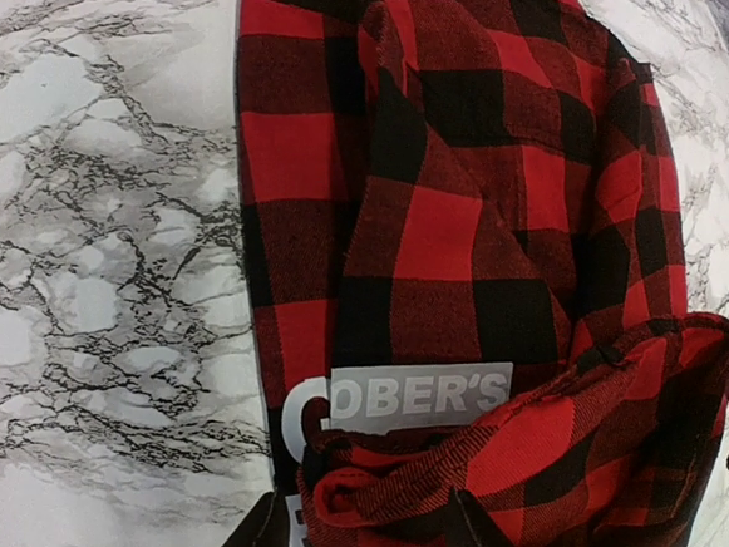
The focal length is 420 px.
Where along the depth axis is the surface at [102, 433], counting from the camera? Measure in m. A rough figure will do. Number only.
0.14
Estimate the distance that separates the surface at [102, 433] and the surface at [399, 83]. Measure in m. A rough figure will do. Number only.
0.17
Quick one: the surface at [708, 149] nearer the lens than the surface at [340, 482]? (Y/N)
N
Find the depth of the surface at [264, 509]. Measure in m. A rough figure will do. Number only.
0.08
